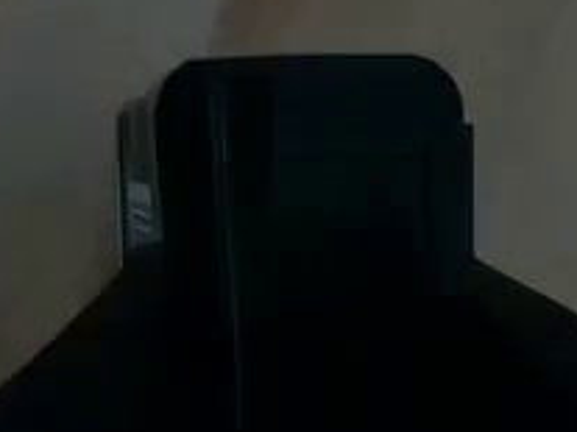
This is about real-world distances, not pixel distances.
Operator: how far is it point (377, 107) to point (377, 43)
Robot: 11.7 cm.
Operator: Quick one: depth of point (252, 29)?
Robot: 19.4 cm.
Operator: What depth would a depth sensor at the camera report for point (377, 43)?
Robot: 20.2 cm.
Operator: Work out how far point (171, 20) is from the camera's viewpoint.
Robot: 19.0 cm.
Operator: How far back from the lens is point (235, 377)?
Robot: 8.5 cm.
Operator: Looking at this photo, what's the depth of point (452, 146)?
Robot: 9.1 cm.
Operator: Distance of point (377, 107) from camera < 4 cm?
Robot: No.
